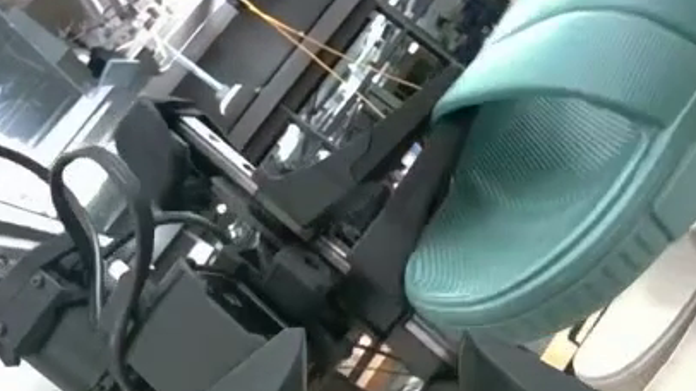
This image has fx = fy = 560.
[request] Which sideways direction should the gripper take to line up with the teal slide seen at (x=623, y=81)?
[reply] Right.
[request] Compared with the white slide seen at (x=623, y=355), is the gripper farther left? Yes or no?
[reply] Yes.
[request] The teal slide seen at (x=623, y=81) won't move. To reach it, does the white slide seen at (x=623, y=355) go up or down in the image?
[reply] Up.
[request] If the teal slide seen at (x=623, y=81) were pushed to the white slide seen at (x=623, y=355), would it move closer to the viewer or farther from the viewer?
[reply] Farther.
